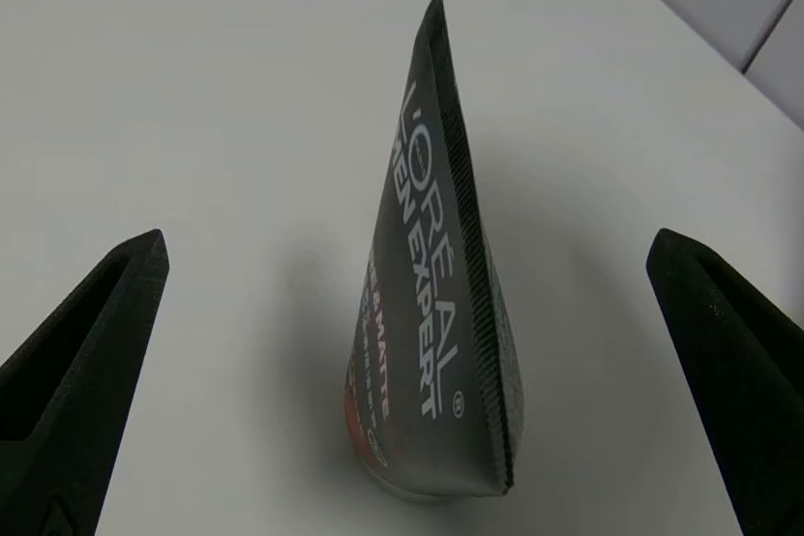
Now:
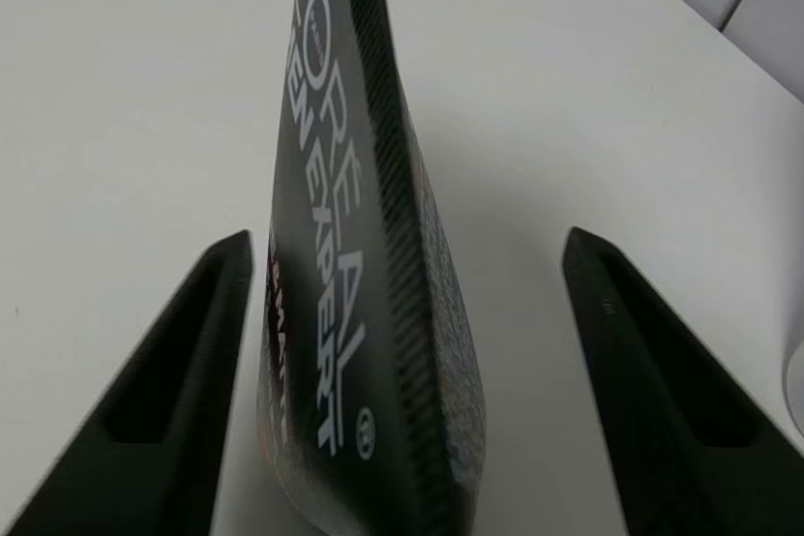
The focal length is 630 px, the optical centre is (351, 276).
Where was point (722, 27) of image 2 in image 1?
[743, 69]
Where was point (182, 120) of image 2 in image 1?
[270, 152]
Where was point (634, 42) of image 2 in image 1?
[662, 82]
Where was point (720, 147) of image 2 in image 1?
[735, 179]
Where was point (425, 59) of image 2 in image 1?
[477, 98]
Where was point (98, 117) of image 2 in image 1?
[200, 148]
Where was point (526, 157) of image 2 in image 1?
[564, 187]
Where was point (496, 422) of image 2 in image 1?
[533, 411]
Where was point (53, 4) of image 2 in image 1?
[158, 47]
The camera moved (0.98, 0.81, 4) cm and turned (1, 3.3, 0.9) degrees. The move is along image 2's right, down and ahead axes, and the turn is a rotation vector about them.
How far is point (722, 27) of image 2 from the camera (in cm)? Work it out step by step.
Same point in image 1: (743, 69)
Lens distortion: small
With the camera's turn undone = (743, 69) rotated by (-1, -3.3, -0.9) degrees = (689, 82)
Disparity in y = 82 − 27 = 55 px
Pixels from centre = 82 − 276 = -194 px
Depth = (focal length × move down − pixels from centre × move ahead) ÷ disparity = (630 × 0.81 − (-194) × 4) ÷ 55 = (510.3 − (-776)) ÷ 55 = 1286.3 ÷ 55 = 23.4 cm
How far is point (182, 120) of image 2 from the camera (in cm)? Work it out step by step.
Same point in image 1: (270, 152)
Lens distortion: small
With the camera's turn undone = (270, 152) rotated by (-1, -3.3, -0.9) degrees = (231, 164)
Disparity in x = 231 − 182 = 49 px
Pixels from centre = 231 − 351 = -120 px
Depth = (focal length × move right − pixels from centre × move ahead) ÷ disparity = (630 × 0.98 − (-120) × 4) ÷ 49 = (617.4 − (-480)) ÷ 49 = 1097.4 ÷ 49 = 22.4 cm
